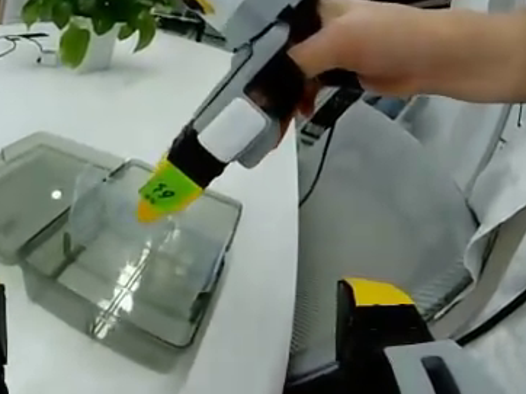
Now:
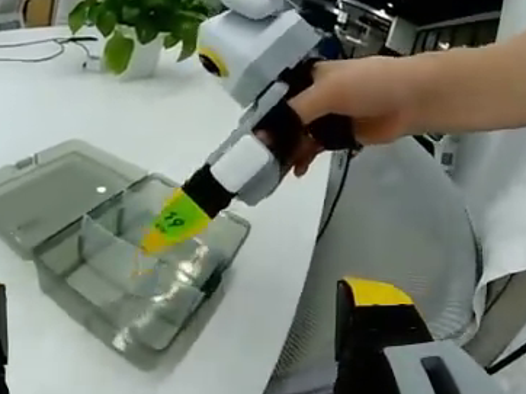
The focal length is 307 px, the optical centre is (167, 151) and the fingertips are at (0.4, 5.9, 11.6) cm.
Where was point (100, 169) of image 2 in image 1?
[73, 161]
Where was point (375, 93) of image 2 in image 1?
[389, 47]
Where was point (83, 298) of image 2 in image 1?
[78, 297]
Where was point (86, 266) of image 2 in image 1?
[75, 264]
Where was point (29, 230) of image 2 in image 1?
[8, 232]
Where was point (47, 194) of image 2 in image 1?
[18, 192]
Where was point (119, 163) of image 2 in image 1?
[92, 153]
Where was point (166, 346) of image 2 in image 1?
[185, 344]
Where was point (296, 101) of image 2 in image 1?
[298, 50]
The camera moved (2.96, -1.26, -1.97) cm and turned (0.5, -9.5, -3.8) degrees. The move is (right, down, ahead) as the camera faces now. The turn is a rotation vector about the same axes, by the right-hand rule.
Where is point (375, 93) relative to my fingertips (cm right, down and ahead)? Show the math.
In image 1: (389, 47)
Lens distortion: too large to triangulate
Estimated depth ≈ 15.6 cm
Right of the camera ≈ 12.8 cm
Down from the camera ≈ -3.6 cm
Offset = (right, down, depth) - fingertips = (12.8, -3.6, 15.6) - (0.4, 5.9, 11.6) = (12.4, -9.5, 4.0) cm
Between the fingers? no
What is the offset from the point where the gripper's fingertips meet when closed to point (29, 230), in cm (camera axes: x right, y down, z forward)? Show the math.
In image 1: (8, 232)
Lens distortion: too large to triangulate
Estimated depth ≈ 23.4 cm
Right of the camera ≈ -11.6 cm
Down from the camera ≈ 6.6 cm
Offset = (right, down, depth) - fingertips = (-11.6, 6.6, 23.4) - (0.4, 5.9, 11.6) = (-12.0, 0.7, 11.8) cm
Between the fingers? no
